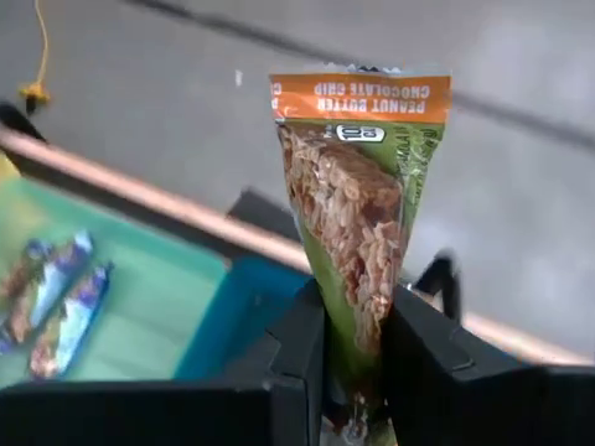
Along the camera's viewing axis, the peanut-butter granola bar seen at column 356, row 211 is 8.8 centimeters out.
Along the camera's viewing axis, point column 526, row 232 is 129.4 centimeters out.
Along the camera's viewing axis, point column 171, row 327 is 40.3 centimeters out.
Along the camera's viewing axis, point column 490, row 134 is 149.7 centimeters out.
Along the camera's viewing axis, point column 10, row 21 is 176.6 centimeters out.
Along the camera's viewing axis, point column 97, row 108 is 154.4 centimeters out.
